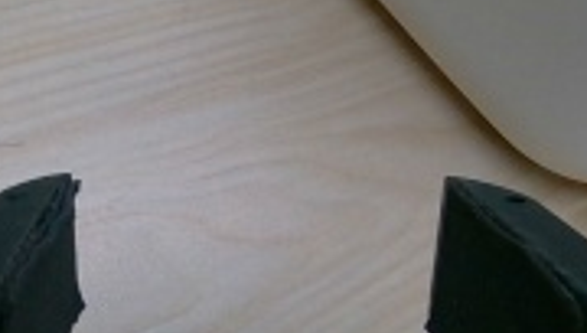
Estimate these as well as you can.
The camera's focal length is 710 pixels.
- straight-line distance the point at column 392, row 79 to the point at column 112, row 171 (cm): 8.9
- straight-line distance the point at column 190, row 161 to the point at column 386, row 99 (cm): 6.3
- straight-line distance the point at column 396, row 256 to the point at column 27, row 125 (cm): 9.9
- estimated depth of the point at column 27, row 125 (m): 0.174
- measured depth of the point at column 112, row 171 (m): 0.173
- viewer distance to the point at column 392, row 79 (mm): 216
